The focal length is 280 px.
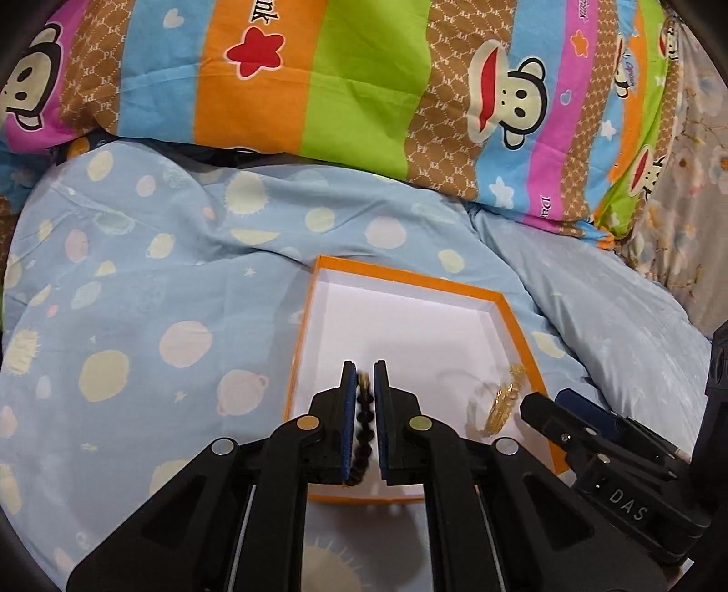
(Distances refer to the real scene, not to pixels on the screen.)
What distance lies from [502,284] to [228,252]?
1.057ft

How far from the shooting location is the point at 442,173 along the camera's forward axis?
38.7cm

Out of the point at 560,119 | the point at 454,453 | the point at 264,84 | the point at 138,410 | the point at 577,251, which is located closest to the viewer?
the point at 454,453

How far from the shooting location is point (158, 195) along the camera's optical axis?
262mm

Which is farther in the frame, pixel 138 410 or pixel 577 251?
pixel 577 251

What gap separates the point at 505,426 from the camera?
0.189 m

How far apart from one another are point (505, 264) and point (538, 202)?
239 millimetres

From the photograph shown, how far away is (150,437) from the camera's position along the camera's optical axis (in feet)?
0.408

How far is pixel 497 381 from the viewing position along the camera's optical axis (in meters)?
0.230

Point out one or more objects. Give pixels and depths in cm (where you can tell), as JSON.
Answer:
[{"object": "black bead bracelet", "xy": [364, 424]}, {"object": "open orange box", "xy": [510, 321], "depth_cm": 27.2}, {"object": "bangle", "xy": [501, 401]}, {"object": "striped monkey-print pillow", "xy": [364, 91], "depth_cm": 28.6}]

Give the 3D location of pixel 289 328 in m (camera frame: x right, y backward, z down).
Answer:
(-0.061, -0.221, 0.027)

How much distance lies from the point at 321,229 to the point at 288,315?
0.411 feet

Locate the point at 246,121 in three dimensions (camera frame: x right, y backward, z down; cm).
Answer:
(-13.4, -25.5, -19.8)

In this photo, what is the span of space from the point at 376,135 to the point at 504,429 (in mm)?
362

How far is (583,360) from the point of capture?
0.263 m

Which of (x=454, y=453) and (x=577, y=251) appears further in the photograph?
(x=577, y=251)

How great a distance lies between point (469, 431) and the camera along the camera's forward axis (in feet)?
0.606

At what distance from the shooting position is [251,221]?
29.5 centimetres
